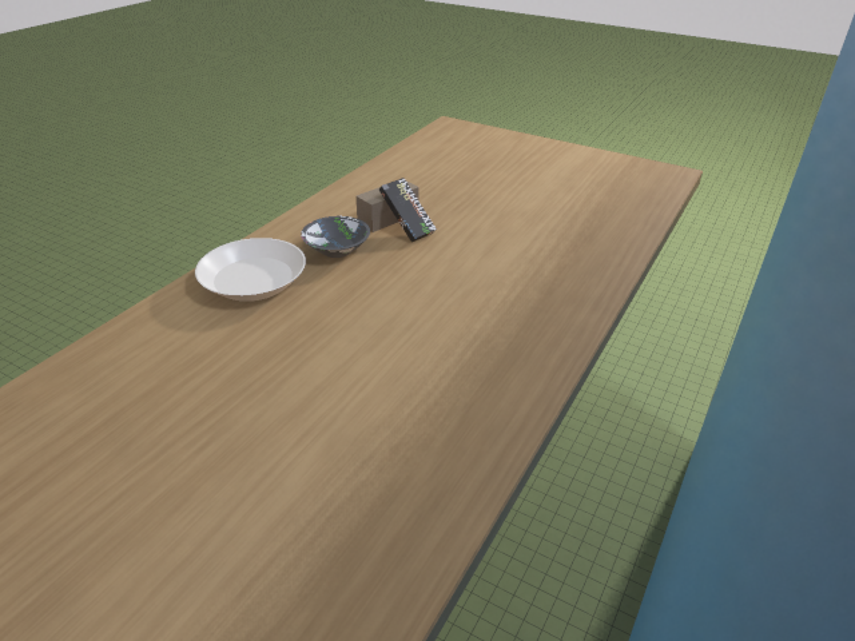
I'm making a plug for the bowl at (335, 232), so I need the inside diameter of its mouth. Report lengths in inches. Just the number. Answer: 3.6
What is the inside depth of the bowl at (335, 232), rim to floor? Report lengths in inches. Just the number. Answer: 0.9
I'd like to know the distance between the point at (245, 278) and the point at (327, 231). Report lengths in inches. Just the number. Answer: 6.0
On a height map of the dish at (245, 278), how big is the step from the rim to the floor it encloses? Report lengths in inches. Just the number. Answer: 0.8
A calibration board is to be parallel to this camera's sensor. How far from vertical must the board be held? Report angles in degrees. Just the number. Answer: 37
